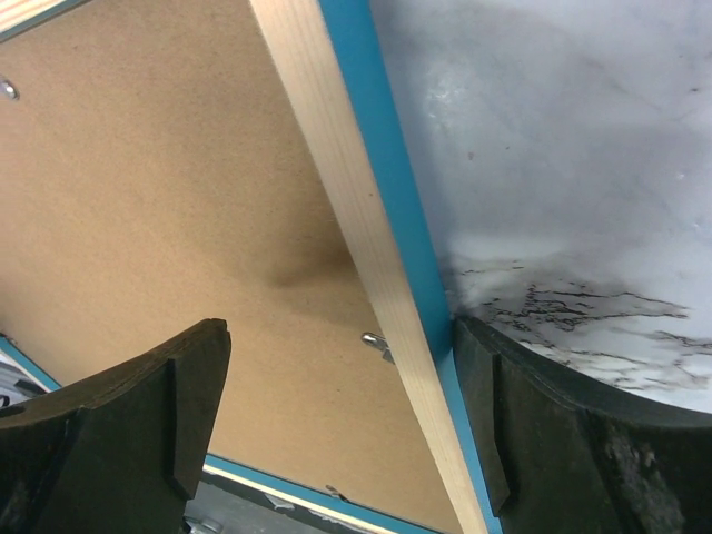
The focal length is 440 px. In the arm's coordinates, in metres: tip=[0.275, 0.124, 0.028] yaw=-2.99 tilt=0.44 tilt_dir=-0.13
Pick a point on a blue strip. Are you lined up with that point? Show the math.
Blue strip: pixel (347, 17)
Where the gripper would land: (356, 302)
Gap right in the picture ≈ 0.002 m
Gap up in the picture ≈ 0.093 m
Picture right, in the arm's axes = (cos(yaw), sin(yaw)) = (cos(-2.99), sin(-2.99)) = (-0.989, -0.151)
Picture up, in the arm's axes = (-sin(yaw), cos(yaw)) = (0.151, -0.989)
Move = gap right × picture right + gap up × picture up = 0.002 × (-0.989, -0.151) + 0.093 × (0.151, -0.989) = (0.012, -0.092) m
Target = tip + move = (0.275, 0.124) + (0.012, -0.092) = (0.287, 0.032) m
Distance to move = √(0.012² + (-0.092)²) = 0.093 m
Lined up (within 0.02 m)? 0.093 ≥ 0.02, so no
